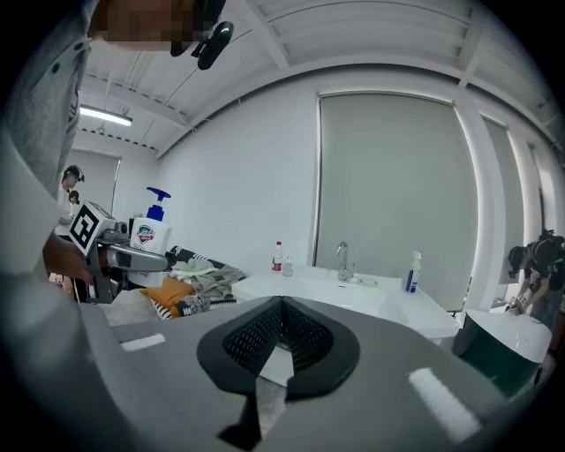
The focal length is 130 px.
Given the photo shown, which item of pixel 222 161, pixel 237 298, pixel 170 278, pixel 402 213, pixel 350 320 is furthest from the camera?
pixel 222 161

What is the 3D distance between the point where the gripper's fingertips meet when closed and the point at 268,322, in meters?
0.028

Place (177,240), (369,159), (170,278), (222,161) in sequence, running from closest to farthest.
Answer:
(369,159) < (170,278) < (222,161) < (177,240)

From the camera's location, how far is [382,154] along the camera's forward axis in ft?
2.857

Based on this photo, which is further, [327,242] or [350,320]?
[327,242]

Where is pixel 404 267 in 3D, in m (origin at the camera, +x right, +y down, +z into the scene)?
(0.931, 0.311, 0.808)

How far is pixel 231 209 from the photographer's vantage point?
1.269 metres

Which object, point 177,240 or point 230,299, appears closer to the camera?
point 230,299

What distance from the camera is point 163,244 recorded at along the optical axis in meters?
0.177

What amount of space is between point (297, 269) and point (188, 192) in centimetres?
185.9

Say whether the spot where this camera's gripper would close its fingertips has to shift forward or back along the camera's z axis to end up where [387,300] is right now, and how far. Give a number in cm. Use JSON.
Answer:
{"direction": "forward", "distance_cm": 40.9}

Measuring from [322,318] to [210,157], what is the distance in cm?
195.1

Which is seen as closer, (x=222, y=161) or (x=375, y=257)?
(x=375, y=257)

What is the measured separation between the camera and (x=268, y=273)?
2.775ft

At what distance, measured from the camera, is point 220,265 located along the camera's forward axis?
1235mm

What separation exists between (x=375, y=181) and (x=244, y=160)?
1208 mm

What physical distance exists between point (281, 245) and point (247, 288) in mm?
356

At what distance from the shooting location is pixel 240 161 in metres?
1.241

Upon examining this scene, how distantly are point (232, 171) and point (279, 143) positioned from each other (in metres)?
0.564

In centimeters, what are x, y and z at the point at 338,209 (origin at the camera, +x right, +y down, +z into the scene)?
(43.8, -14.9, 103.7)

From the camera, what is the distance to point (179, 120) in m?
1.461

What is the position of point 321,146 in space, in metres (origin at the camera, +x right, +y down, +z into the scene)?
(0.338, -0.746, 1.083)

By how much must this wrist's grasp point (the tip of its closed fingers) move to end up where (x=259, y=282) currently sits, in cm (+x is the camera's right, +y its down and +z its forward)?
(-12.6, 23.9, 57.9)

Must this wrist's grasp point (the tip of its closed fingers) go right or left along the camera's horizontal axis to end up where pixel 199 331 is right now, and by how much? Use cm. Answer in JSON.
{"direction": "left", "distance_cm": 3.6}

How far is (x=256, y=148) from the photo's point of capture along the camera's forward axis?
1.166m

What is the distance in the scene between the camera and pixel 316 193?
1.028 meters

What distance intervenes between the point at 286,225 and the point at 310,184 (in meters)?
0.357
